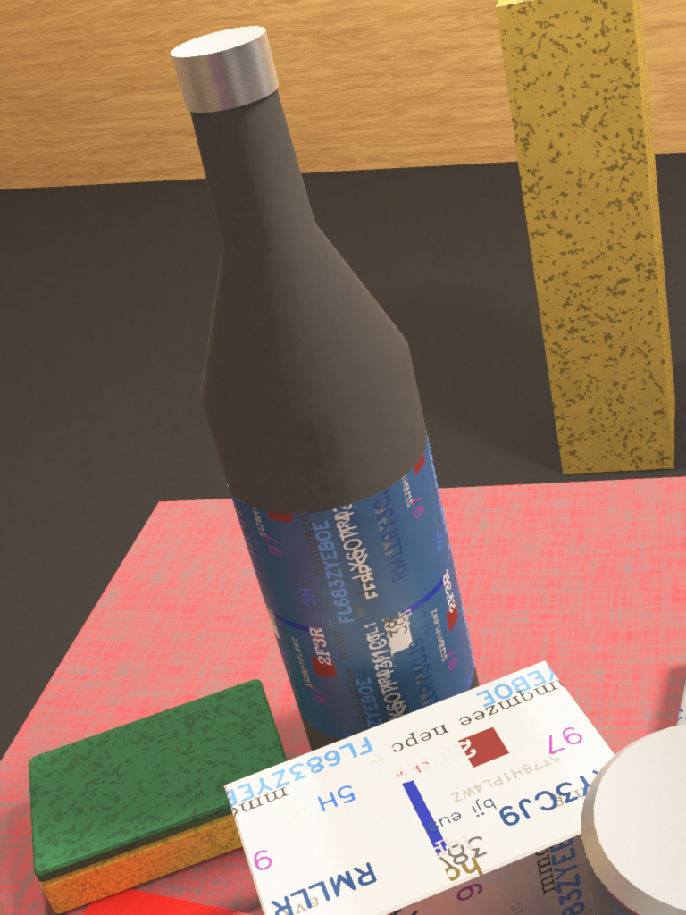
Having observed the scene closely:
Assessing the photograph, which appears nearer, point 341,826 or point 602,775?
point 602,775

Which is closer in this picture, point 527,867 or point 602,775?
point 602,775

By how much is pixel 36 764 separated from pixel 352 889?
0.20 metres

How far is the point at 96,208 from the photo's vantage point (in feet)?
13.57

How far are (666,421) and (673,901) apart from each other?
1.82 metres

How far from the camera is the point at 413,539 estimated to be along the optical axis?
433mm

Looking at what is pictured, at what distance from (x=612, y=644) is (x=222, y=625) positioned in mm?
198

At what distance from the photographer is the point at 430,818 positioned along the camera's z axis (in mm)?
400

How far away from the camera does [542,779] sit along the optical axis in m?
0.40

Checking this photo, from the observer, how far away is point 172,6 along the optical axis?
3.84 metres

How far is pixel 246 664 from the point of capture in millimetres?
591

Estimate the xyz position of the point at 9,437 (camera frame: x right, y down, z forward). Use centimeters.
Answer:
(-76.7, -4.6, 277.4)

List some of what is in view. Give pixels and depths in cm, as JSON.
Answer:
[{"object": "sponge", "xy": [146, 794], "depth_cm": 49.3}]

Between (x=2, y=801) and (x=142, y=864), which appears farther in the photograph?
(x=2, y=801)

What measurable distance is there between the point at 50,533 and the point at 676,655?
1976mm

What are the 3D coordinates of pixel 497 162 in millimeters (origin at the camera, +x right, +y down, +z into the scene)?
(467, -894, 3654)

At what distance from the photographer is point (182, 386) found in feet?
9.21

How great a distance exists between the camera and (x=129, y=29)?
3963 millimetres
